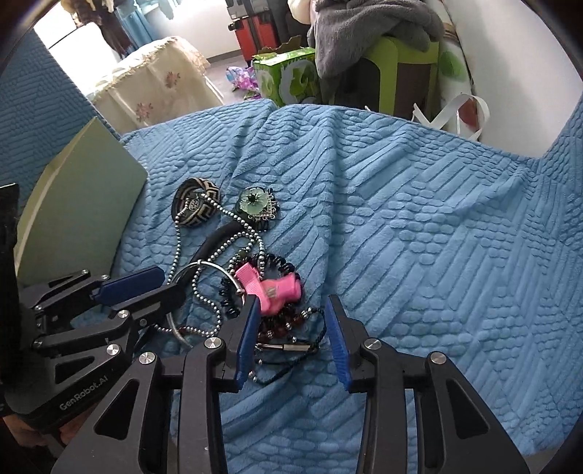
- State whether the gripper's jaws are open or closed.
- Open
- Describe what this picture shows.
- A black gripper with blue-tipped fingers reaches toward a small pile of jewellery, including beaded strands and a bright pink piece, on a blue quilted cover, with assorted household items in the background.
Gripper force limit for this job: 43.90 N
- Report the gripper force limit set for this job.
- The gripper force limit is 43.90 N.
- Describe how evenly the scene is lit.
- The scene is lit fairly evenly by soft light, with no harsh shadows.
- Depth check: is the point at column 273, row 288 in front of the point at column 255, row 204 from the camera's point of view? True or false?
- true
